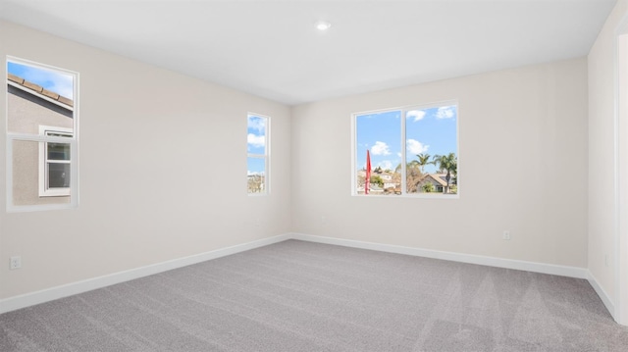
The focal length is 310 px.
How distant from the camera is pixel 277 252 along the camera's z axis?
196 inches

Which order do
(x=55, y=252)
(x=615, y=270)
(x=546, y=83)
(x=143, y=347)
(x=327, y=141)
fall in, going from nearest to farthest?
(x=143, y=347) → (x=615, y=270) → (x=55, y=252) → (x=546, y=83) → (x=327, y=141)

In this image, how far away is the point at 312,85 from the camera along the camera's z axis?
4.81 m

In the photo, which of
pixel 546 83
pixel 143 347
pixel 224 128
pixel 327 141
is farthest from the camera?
pixel 327 141

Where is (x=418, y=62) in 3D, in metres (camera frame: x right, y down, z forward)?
(1.29, -1.41, 3.82)

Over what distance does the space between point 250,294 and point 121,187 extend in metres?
1.97

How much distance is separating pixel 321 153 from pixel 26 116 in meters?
4.04

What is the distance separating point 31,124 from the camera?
9.89 ft

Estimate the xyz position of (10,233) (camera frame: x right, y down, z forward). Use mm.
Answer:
(-2750, 524, 2803)

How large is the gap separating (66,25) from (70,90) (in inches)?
27.3

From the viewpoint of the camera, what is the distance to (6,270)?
9.09ft

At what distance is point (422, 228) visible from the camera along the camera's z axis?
15.4 feet

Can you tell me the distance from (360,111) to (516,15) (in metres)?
2.80

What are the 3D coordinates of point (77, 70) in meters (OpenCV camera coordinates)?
(-2.50, -1.12, 3.26)

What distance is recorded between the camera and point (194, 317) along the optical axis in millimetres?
2668

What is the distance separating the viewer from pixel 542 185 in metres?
3.87

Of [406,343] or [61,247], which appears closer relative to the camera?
[406,343]

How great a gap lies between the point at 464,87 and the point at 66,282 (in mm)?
5342

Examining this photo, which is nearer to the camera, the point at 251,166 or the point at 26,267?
the point at 26,267

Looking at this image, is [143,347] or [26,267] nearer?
[143,347]

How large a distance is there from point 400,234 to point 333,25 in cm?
332

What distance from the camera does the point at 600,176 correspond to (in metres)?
3.09

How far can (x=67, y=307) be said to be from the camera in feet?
9.41
